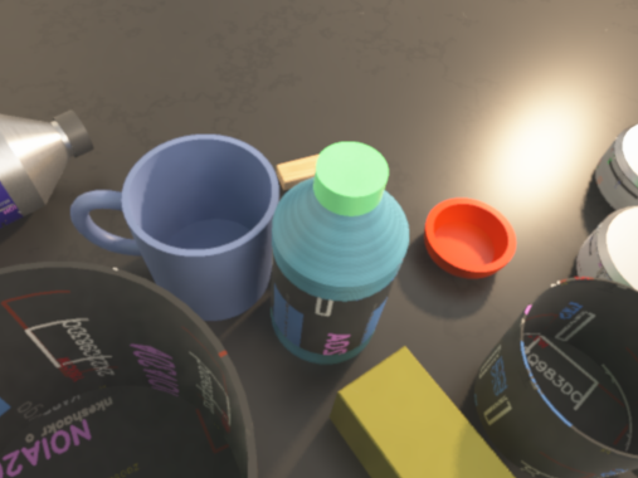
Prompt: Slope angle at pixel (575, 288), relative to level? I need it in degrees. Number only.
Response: 89

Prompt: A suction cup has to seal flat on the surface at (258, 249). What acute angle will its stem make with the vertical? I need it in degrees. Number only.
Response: 88

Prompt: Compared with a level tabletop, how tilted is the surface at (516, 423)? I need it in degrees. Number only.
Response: 88

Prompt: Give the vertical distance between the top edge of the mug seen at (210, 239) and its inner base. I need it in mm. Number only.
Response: 73

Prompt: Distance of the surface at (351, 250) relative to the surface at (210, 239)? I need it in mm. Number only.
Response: 144

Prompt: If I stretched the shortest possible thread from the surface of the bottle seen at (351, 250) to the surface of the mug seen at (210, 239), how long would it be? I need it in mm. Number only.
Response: 3

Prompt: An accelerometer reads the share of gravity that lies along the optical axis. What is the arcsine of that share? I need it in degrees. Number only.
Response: 56

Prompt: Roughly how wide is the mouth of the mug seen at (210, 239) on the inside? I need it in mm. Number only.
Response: 75

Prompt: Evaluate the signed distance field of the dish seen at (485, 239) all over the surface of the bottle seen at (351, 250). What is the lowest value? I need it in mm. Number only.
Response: 48

